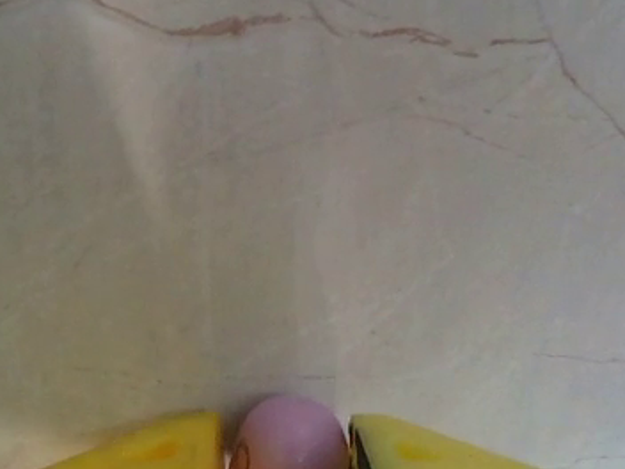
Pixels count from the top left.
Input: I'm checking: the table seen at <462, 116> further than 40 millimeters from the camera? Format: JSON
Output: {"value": true}
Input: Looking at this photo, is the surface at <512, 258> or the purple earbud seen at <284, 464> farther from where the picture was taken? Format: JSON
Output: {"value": "surface at <512, 258>"}
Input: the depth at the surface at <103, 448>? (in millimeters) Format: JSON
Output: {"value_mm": 79}
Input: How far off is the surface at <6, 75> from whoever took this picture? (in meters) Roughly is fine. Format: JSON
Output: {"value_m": 0.06}
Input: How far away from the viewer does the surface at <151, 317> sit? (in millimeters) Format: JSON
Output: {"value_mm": 82}
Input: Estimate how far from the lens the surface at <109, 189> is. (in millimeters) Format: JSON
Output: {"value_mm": 72}
